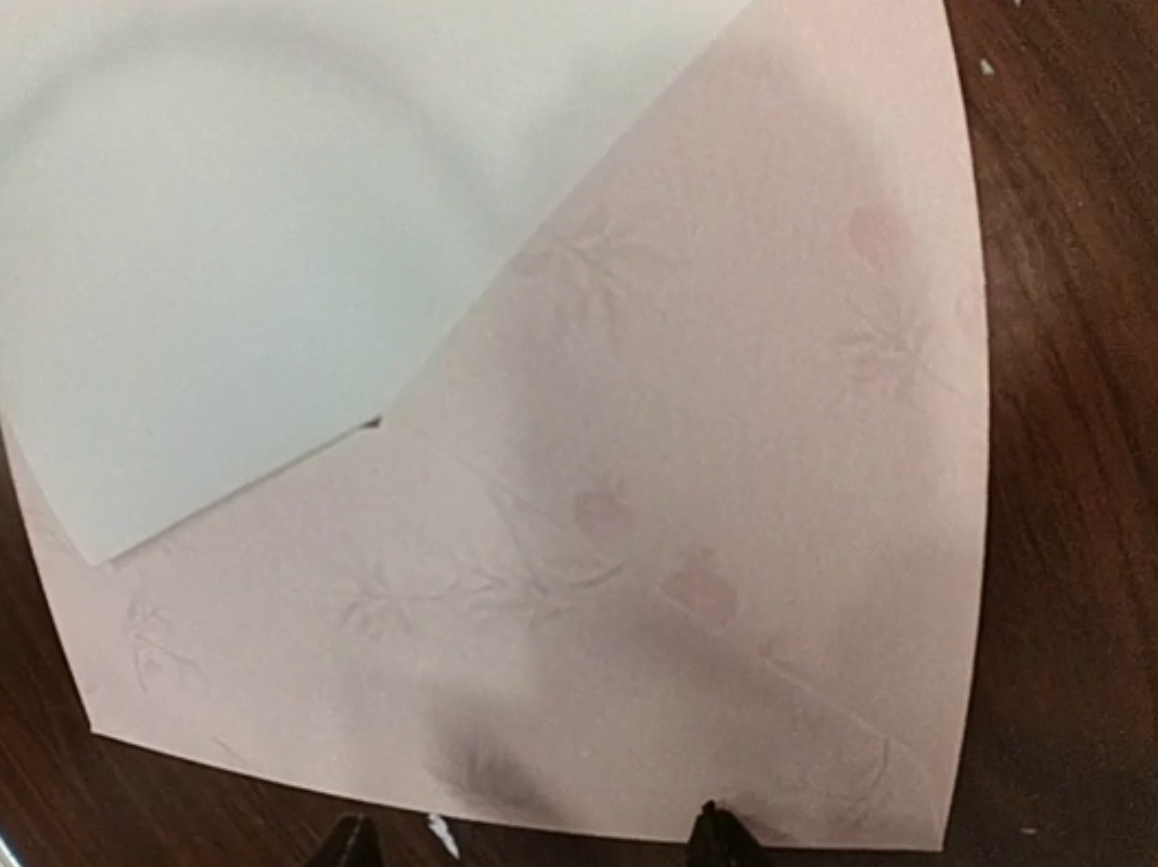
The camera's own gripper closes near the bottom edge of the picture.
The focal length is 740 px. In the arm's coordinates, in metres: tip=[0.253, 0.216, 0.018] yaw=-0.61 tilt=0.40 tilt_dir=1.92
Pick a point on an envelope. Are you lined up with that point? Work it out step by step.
Envelope: at (640, 563)
Spot straight below the gripper: (553, 817)
Gap right in the image ≈ 0.011 m
Gap up in the image ≈ 0.042 m
Image right, in the arm's axes = (cos(yaw), sin(yaw)) = (cos(-0.61), sin(-0.61)) = (0.820, -0.573)
Image up, in the arm's axes = (-sin(yaw), cos(yaw)) = (0.573, 0.820)
Move = gap right · image right + gap up · image up = 0.011 · (0.820, -0.573) + 0.042 · (0.573, 0.820) = (0.033, 0.028) m
Goal = tip + move = (0.253, 0.216) + (0.033, 0.028) = (0.286, 0.244) m
Length of the move = √(0.033² + 0.028²) = 0.043 m
Lined up (within 0.02 m)? 0.043 ≥ 0.02, so no
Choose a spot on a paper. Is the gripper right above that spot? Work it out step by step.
Paper: at (222, 174)
Spot straight below the gripper: (553, 817)
Gap right in the image ≈ -0.047 m
Gap up in the image ≈ 0.093 m
Image right, in the arm's axes = (cos(yaw), sin(yaw)) = (cos(-0.61), sin(-0.61)) = (0.820, -0.573)
Image up, in the arm's axes = (-sin(yaw), cos(yaw)) = (0.573, 0.820)
Move = gap right · image right + gap up · image up = -0.047 · (0.820, -0.573) + 0.093 · (0.573, 0.820) = (0.015, 0.103) m
Goal = tip + move = (0.253, 0.216) + (0.015, 0.103) = (0.268, 0.319) m
Length of the move = √(0.015² + 0.103²) = 0.104 m
Lined up (within 0.02 m)? 0.104 ≥ 0.02, so no
